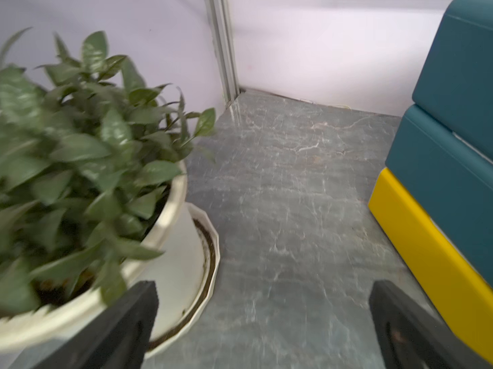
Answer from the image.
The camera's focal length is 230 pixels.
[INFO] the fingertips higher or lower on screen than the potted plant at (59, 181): lower
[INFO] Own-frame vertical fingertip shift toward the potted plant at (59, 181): up
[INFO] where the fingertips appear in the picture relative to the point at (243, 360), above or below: above
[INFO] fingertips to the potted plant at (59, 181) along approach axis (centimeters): 3.2
